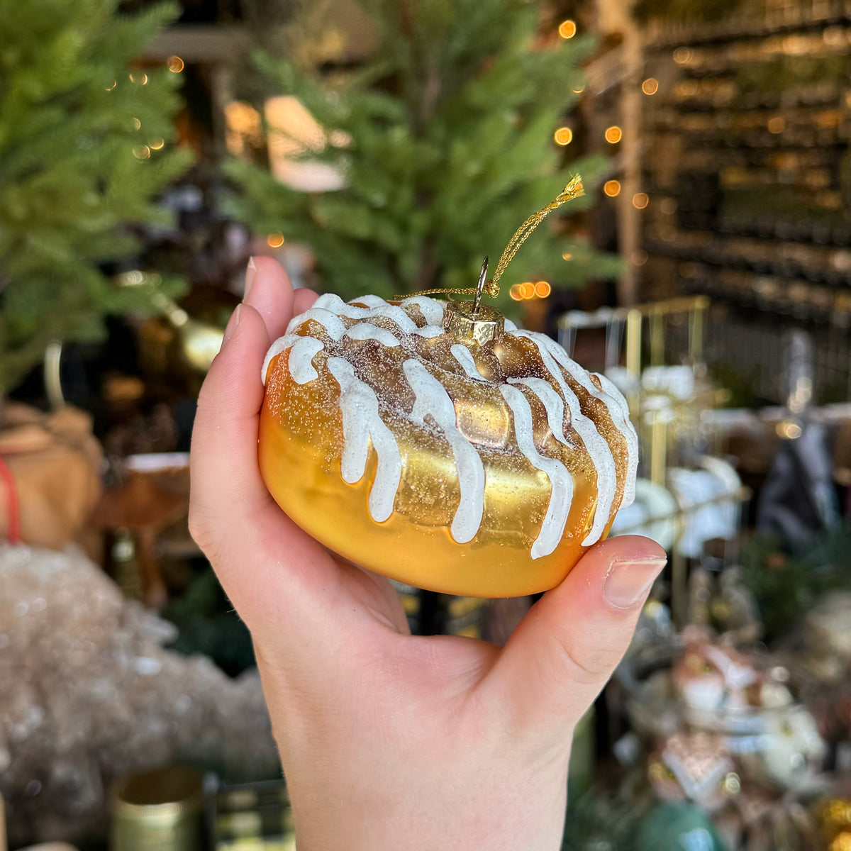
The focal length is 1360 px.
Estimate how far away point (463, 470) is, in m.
0.31
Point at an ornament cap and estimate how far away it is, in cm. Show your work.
Position in the image: (473, 323)
Edge pixels: (444, 315), (505, 329)
Size in the image = sqrt((505 - 444)**2 + (329 - 315)**2) = 63 px
Real size ~ 1.5 cm
Distance from the camera = focal length * real size / size in the image = 1360 * 1.5 / 63 = 32.4 cm
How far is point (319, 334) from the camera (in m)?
0.33
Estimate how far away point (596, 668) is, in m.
0.32
